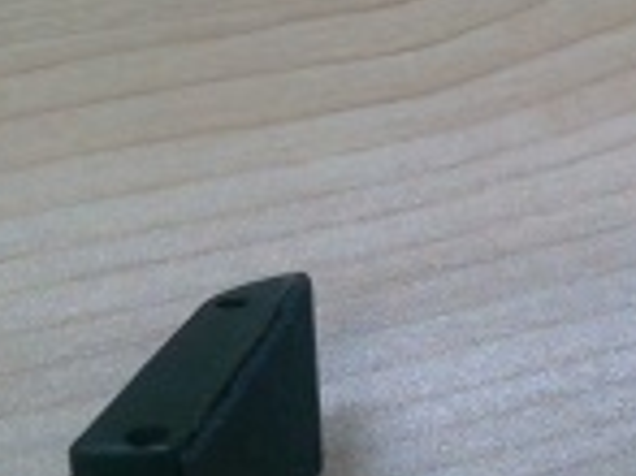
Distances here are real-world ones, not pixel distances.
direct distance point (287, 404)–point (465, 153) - 5.8 cm.
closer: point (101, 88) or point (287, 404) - Point (287, 404).
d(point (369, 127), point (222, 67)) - 2.5 cm.
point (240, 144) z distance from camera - 13.8 cm.
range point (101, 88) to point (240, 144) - 2.4 cm.
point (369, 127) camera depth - 13.6 cm.
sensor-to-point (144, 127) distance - 14.2 cm.
